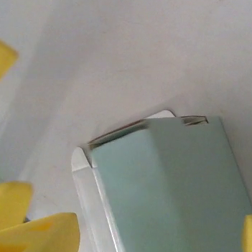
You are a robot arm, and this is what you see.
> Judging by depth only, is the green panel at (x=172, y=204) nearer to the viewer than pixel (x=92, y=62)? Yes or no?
yes
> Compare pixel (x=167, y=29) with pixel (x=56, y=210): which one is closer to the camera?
pixel (x=167, y=29)
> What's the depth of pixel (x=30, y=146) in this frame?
roughly 39.8 cm
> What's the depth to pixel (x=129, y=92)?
roughly 27.9 cm
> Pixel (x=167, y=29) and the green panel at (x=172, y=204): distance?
roughly 18.1 cm
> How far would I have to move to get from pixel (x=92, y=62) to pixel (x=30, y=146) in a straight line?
roughly 16.1 cm
